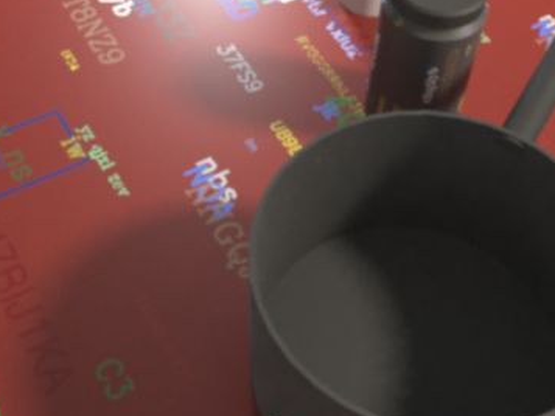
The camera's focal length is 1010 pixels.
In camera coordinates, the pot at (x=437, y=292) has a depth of 0.640 m.
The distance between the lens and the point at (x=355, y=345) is 0.616 m.
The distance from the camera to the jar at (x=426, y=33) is 0.620 m.
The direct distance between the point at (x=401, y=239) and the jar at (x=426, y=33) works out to 0.137 m.
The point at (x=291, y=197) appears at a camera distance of 0.582 m.
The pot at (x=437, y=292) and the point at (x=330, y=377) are 0.092 m apart.
